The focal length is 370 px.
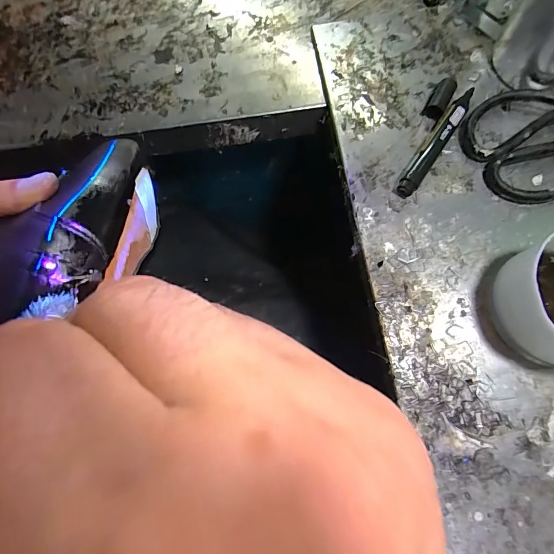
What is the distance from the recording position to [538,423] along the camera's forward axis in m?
0.268

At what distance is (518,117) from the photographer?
0.344 m

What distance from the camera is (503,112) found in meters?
0.342

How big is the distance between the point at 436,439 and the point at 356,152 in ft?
0.807

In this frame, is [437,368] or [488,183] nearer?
[437,368]

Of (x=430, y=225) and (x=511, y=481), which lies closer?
(x=511, y=481)

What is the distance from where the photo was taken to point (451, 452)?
0.868ft

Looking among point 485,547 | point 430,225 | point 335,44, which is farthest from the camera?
point 335,44

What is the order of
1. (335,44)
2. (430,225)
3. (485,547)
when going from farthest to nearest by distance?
(335,44), (430,225), (485,547)

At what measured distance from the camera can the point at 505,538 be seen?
0.250 m

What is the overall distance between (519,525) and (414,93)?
1.190 feet

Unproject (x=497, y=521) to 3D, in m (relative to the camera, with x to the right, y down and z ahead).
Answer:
(0.152, 0.169, 0.253)

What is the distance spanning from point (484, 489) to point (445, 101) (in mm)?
318

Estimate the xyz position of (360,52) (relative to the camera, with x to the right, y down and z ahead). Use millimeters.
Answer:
(83, -224, 366)

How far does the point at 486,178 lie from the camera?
31.9 centimetres

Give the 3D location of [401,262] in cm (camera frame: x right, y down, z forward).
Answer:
(10.4, -1.2, 30.5)

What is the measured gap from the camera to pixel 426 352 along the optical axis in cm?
28.4

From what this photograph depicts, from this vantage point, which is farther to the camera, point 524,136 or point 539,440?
point 524,136

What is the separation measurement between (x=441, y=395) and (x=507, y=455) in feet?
0.190

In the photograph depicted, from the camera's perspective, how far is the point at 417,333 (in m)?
0.288

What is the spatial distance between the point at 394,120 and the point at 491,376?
9.39 inches

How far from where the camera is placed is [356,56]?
1.197 feet

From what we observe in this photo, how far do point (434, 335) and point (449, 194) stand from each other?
0.126 metres
